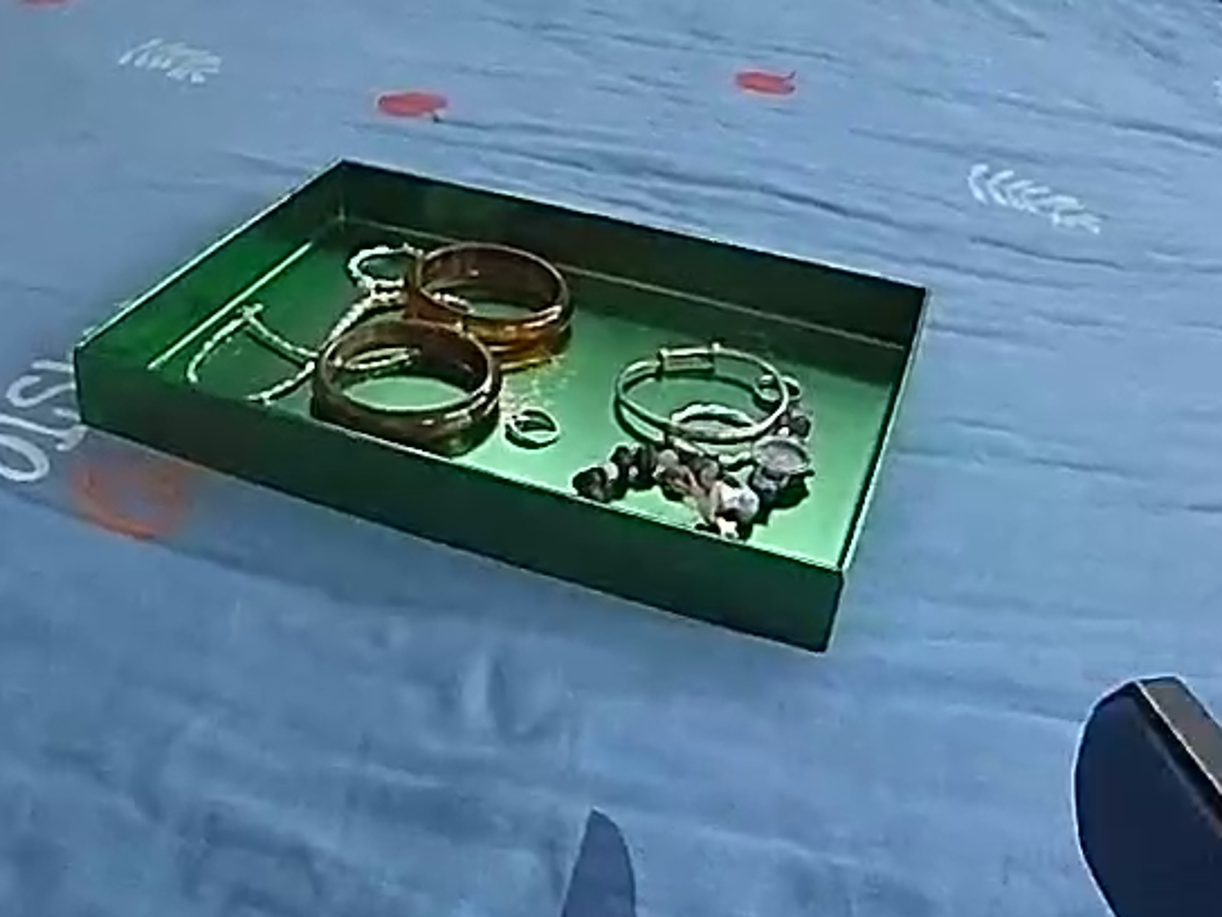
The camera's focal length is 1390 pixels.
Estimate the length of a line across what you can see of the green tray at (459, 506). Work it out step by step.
Real size ≈ 30.8 cm
Edge pixels: (169, 273), (878, 473)
Size in the image = √((878 - 169)² + (473 - 273)²) = 737 px
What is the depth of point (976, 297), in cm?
68.1
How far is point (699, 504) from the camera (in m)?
0.486
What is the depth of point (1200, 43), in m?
1.168
